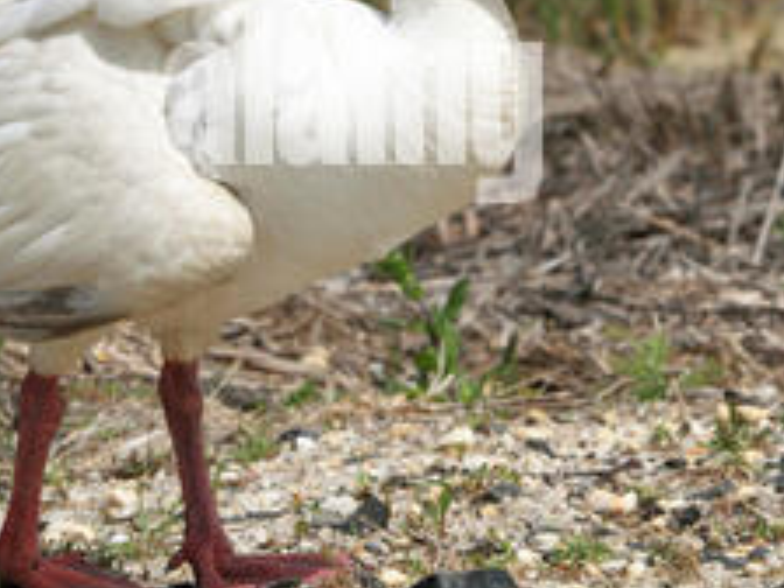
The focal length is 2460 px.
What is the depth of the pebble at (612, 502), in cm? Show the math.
Opposite edges: (587, 500), (638, 505)
Real size ≈ 10.2 cm
Apparent size = √((638 − 587)² + (505 − 500)²) = 51 px
Distance = focal length × real size / apparent size = 2460 × 10.2 / 51 = 492.0 cm
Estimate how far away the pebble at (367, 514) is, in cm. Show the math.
Opposite edges: (339, 524), (389, 523)
Real size ≈ 9.9 cm
Apparent size = √((389 − 339)² + (524 − 523)²) = 50 px
Distance = focal length × real size / apparent size = 2460 × 9.9 / 50 = 487.1 cm
